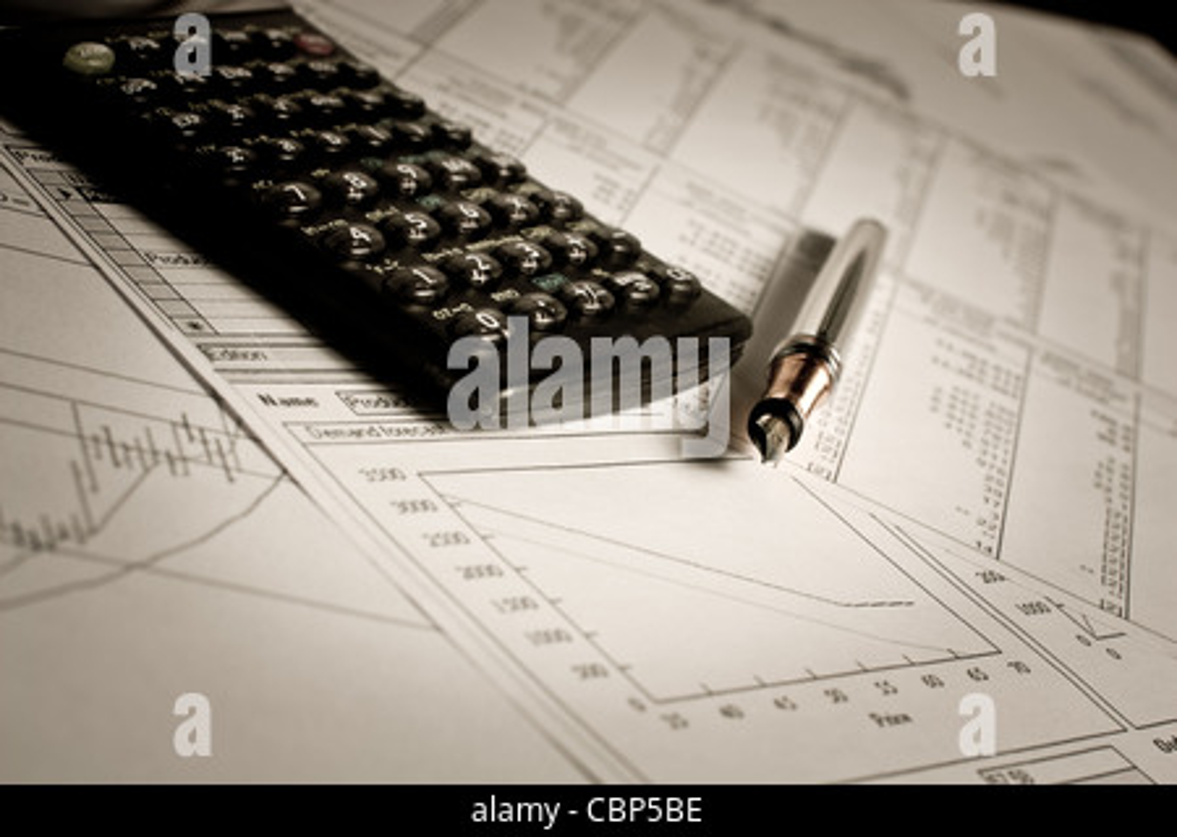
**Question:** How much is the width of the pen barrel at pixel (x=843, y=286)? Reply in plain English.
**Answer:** It's about 1.1 centimeters across.

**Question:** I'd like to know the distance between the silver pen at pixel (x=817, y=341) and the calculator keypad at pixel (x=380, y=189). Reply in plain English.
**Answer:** Looks like 8.3 centimeters.

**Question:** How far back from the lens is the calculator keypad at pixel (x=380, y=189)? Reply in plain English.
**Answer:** Its depth is about 32.1 centimeters.

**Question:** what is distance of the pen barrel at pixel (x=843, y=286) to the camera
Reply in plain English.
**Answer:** The pen barrel at pixel (x=843, y=286) sits about 36.4 centimeters away.

